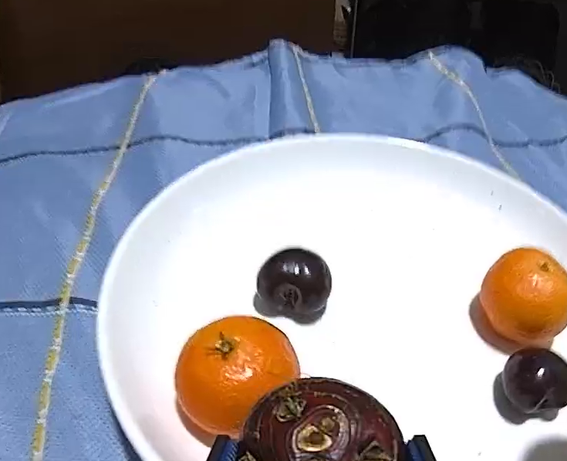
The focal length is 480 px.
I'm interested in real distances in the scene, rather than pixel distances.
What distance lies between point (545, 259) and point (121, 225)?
0.23 metres

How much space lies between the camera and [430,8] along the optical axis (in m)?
1.04

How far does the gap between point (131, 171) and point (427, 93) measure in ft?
0.93

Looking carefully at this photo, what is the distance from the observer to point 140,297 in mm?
200

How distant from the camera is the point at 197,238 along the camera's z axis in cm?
24.3

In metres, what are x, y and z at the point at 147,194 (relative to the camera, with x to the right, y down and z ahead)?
(-0.089, -0.026, 0.305)

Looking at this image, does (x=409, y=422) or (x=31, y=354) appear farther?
(x=31, y=354)

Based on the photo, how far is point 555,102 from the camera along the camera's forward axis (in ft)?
1.56

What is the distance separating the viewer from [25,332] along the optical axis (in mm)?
215

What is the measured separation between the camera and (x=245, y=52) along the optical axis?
3.756ft

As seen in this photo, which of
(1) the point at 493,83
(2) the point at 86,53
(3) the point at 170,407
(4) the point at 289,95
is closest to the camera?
(3) the point at 170,407

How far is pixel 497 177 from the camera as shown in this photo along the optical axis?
0.917 feet

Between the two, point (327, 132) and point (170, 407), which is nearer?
point (170, 407)

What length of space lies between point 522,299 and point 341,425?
4.96 inches

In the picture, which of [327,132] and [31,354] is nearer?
[31,354]

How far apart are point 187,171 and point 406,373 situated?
20.7 cm

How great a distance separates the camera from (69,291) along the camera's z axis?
23.8 cm

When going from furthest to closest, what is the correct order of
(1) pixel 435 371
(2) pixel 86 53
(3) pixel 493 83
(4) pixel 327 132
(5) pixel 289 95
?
(2) pixel 86 53 > (3) pixel 493 83 > (5) pixel 289 95 > (4) pixel 327 132 > (1) pixel 435 371

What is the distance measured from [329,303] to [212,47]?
3.429 feet

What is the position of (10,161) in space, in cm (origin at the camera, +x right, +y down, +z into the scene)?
(-22.9, -6.9, 35.3)

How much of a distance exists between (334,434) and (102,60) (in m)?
1.18

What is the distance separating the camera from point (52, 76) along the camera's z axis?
106.1 cm

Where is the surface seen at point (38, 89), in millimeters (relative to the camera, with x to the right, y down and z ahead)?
(-618, -385, 1063)
